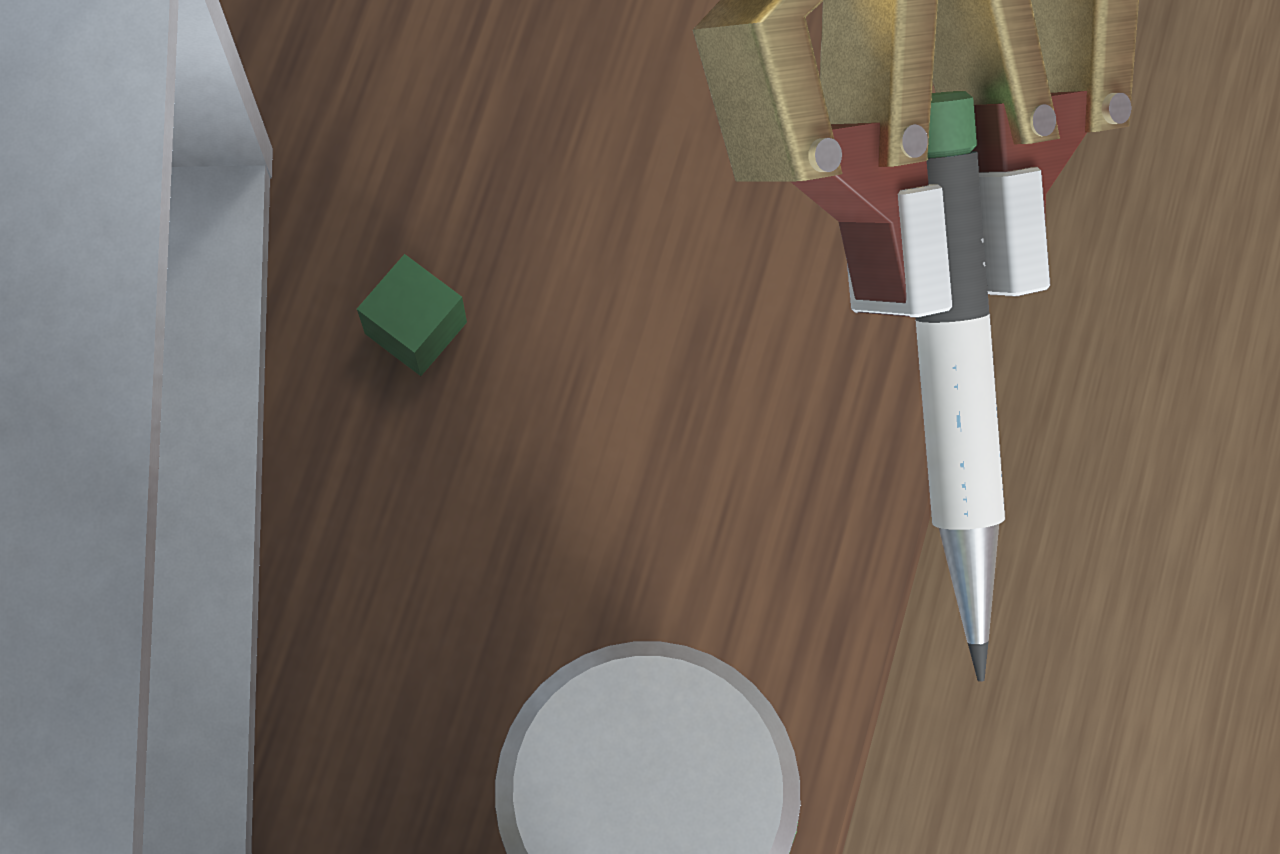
**Question:** How far is the cube seen at (412, 314) from the pen seen at (962, 380)?
(A) 56.3 cm
(B) 16.9 cm
(C) 30.8 cm
**Answer:** (C) 30.8 cm

**Question:** Need the farther of the pen seen at (962, 380) and the surface at (814, 211) from the camera.
(A) the pen seen at (962, 380)
(B) the surface at (814, 211)
**Answer:** (B) the surface at (814, 211)

**Question:** Depth of the cube seen at (412, 314) from the viewer?
(A) 59.7 cm
(B) 12.8 cm
(C) 5.9 cm
(D) 27.6 cm
**Answer:** (A) 59.7 cm

**Question:** How far off is the surface at (752, 121) from whoever took this picture?
(A) 56.6 cm
(B) 29.0 cm
(C) 14.9 cm
**Answer:** (B) 29.0 cm

